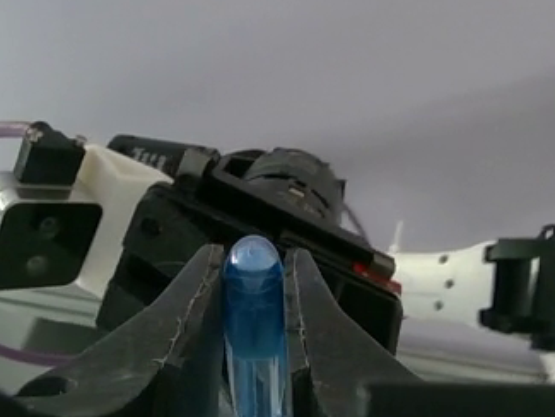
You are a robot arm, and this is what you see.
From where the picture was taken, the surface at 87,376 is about 0.079 metres away.
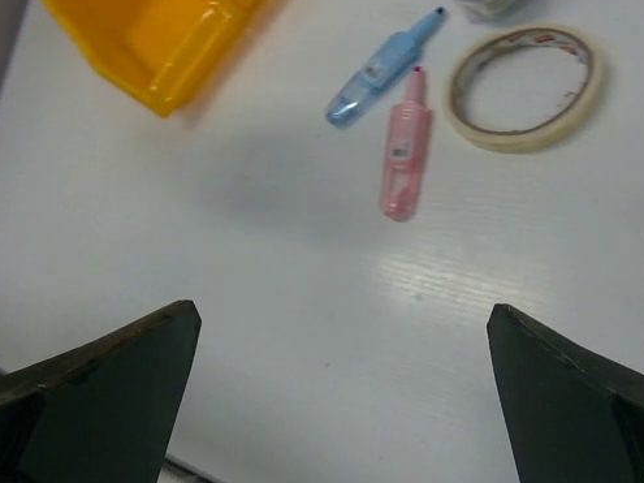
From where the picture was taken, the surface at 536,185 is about 0.316 metres away.
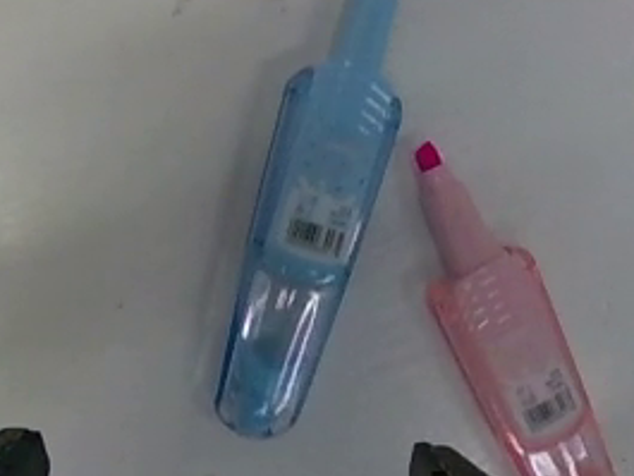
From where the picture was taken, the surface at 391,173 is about 0.228 metres away.
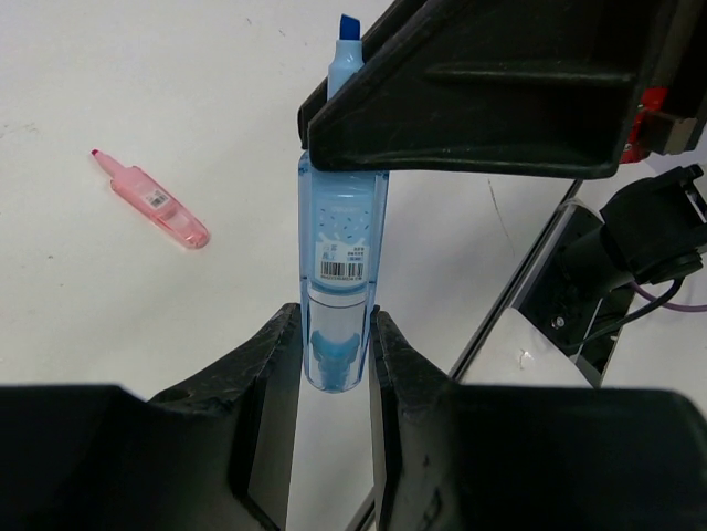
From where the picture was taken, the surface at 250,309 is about 0.335 metres away.
